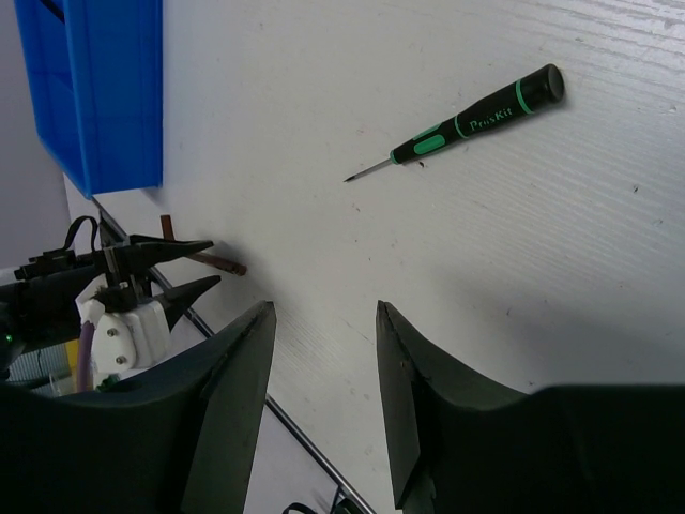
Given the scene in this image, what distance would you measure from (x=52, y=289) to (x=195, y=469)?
0.325m

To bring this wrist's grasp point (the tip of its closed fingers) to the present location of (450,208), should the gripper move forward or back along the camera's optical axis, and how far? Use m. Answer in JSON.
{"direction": "forward", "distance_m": 0.092}

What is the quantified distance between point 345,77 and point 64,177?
2.590 ft

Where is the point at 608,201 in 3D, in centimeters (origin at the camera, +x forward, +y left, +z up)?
(18.4, -11.8, 2.7)

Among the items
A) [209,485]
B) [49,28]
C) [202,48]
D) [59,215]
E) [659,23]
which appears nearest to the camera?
[209,485]

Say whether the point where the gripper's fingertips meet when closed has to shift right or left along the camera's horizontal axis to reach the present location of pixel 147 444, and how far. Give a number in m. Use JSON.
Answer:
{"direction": "left", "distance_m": 0.019}

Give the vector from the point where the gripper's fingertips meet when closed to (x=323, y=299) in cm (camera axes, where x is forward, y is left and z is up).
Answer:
(19.4, 0.9, -1.3)

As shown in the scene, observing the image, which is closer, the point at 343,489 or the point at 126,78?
the point at 343,489

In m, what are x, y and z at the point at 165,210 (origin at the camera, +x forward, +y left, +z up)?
(0.526, 0.223, 0.067)

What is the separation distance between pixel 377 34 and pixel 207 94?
0.211 m

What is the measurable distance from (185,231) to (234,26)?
245mm

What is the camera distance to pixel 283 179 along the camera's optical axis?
344 millimetres

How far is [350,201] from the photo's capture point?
296mm

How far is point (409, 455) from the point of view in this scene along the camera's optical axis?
0.263ft

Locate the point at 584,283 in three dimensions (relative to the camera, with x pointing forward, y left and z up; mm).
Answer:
(199, -116, -9)

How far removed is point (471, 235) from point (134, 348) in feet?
0.752

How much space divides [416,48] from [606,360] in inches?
7.47

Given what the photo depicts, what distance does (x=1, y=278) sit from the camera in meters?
0.546

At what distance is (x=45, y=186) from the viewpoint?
819 mm

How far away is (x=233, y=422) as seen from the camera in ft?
0.308

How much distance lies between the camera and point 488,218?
0.226m

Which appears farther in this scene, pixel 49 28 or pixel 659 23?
pixel 49 28

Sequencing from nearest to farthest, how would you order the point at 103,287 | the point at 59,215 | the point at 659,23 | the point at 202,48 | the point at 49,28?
the point at 659,23 → the point at 103,287 → the point at 202,48 → the point at 49,28 → the point at 59,215

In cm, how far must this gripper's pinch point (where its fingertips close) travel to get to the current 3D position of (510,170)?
12.7

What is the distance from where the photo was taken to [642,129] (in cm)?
17.0

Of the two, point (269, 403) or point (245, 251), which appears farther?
point (269, 403)

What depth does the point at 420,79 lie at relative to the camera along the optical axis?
0.235 m
